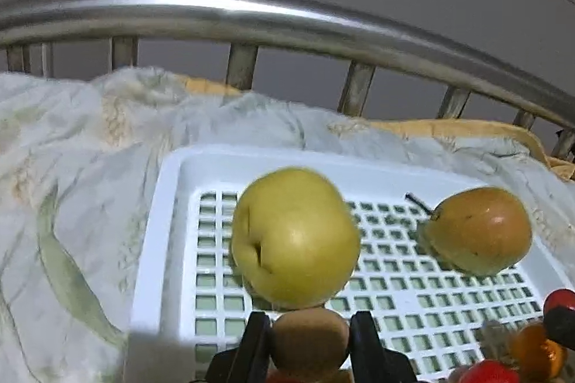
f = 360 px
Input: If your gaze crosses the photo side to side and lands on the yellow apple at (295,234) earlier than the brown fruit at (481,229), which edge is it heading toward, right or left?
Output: right
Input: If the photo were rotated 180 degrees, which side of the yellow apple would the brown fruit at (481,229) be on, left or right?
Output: left
